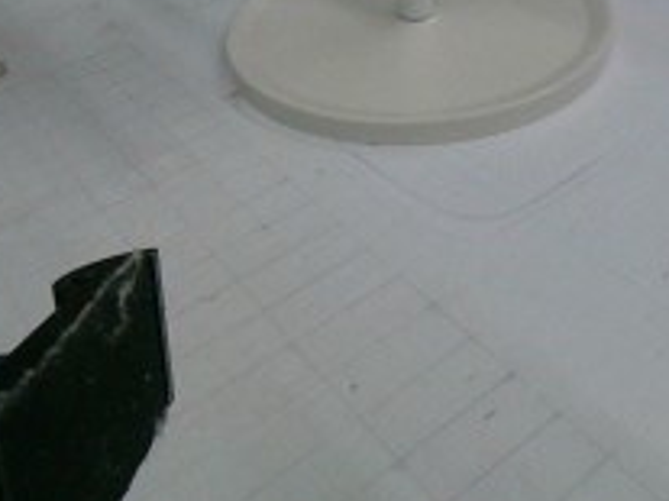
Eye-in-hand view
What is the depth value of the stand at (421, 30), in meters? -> 0.370
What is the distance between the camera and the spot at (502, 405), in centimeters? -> 21.5
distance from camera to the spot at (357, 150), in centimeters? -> 32.0
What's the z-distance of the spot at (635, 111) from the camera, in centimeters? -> 31.6
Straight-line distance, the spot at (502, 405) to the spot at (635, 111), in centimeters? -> 17.4
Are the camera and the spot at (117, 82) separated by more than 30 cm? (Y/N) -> Y
